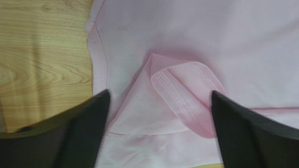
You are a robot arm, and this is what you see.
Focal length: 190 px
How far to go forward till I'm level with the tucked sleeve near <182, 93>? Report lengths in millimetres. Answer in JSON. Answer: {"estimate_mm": 44}
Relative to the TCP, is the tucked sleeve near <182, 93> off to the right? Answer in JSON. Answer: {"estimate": true}
